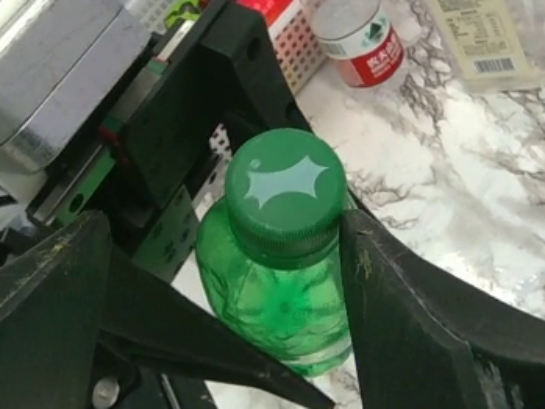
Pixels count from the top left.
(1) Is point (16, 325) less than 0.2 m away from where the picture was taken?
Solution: yes
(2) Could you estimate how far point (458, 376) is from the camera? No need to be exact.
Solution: 0.07 m
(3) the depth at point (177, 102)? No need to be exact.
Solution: 0.19 m
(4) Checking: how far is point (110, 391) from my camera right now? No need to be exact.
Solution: 0.56 m
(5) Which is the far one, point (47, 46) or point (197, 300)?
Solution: point (197, 300)
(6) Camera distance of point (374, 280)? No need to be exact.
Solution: 0.11 m
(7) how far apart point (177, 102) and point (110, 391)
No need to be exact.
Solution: 0.43 m
